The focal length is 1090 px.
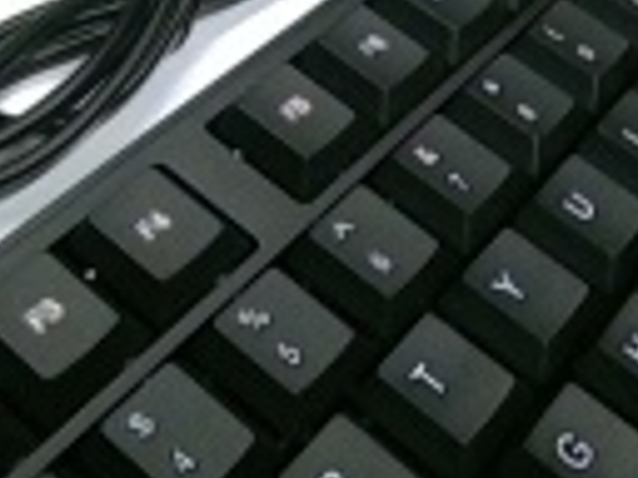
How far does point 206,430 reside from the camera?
0.421 ft

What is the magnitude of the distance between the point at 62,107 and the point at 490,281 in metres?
0.071

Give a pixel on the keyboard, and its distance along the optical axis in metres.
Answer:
(550, 186), 0.159 metres

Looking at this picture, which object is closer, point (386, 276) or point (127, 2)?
point (386, 276)

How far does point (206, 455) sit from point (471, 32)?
8.5cm

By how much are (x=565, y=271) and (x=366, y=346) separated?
0.031 m

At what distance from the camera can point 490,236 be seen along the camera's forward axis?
0.520 feet

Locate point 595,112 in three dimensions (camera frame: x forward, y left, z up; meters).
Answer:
(0.174, -0.045, 0.021)

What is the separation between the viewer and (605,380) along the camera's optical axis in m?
0.143

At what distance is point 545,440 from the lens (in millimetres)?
136

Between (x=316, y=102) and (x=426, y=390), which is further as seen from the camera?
(x=316, y=102)

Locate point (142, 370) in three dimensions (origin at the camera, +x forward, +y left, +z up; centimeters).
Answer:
(13.5, 2.2, -1.6)

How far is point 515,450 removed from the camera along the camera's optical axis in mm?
135

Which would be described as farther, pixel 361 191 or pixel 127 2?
pixel 127 2

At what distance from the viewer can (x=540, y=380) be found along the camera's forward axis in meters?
0.147

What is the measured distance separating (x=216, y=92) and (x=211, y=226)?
28mm

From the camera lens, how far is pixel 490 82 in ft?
0.551

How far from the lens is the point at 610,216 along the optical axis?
157 millimetres
